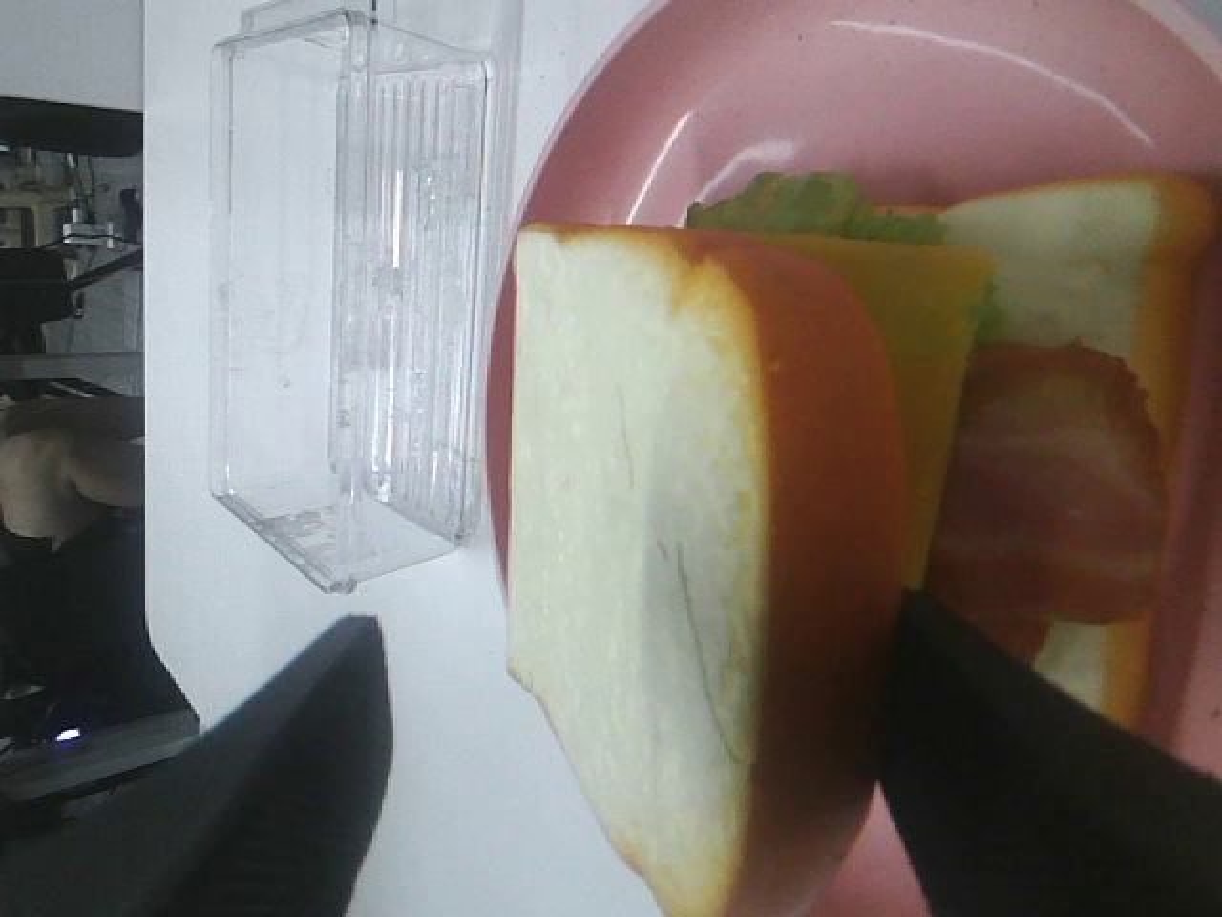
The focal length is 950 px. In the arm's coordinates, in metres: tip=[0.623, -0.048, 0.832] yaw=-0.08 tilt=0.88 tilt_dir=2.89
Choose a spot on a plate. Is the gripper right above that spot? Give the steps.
Plate: at (940, 100)
Where the gripper would land: (641, 657)
Offset right in the image ≈ -0.024 m (measured in the arm's xy plane; from this camera angle, the point appears right of the landing spot)
Offset up in the image ≈ 0.077 m
Image right, in the arm's axes = (cos(yaw), sin(yaw)) = (cos(-0.08), sin(-0.08)) = (0.997, -0.080)
Image up, in the arm's axes = (-sin(yaw), cos(yaw)) = (0.080, 0.997)
Move = offset right × image right + offset up × image up = -0.024 × (0.997, -0.080) + 0.077 × (0.080, 0.997) = (-0.018, 0.079) m
Target = tip + move = (0.623, -0.048) + (-0.018, 0.079) = (0.605, 0.031) m
Length of the move = √((-0.018)² + 0.079²) = 0.081 m
Lined up (within 0.02 m)? 0.081 ≥ 0.02, so no
